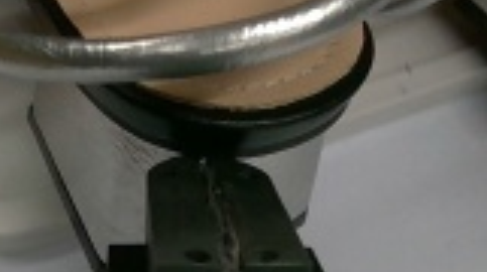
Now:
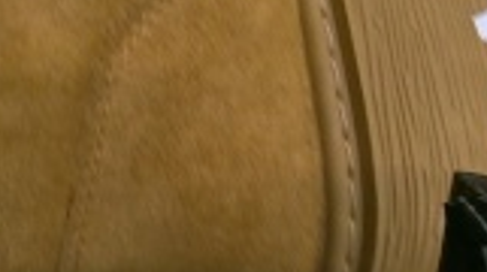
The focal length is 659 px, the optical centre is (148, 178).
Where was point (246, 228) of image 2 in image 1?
out of view
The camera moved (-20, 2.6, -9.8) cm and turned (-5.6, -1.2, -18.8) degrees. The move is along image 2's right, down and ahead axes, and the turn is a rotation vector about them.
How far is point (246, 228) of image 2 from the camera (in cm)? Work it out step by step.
Same point in image 1: out of view, so can't triangulate
Depth ≈ 12.3 cm
